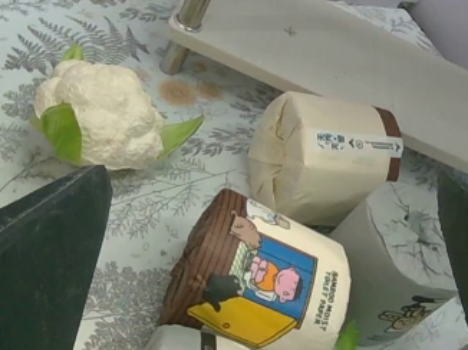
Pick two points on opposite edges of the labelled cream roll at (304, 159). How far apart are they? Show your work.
Physical span ≈ 14.5 cm
Edge pixels: (249, 149), (396, 176)
Span in the image = √((396 − 249)² + (176 − 149)²) = 149 px
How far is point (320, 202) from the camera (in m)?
0.504
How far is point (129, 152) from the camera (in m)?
0.456
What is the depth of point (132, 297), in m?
0.435
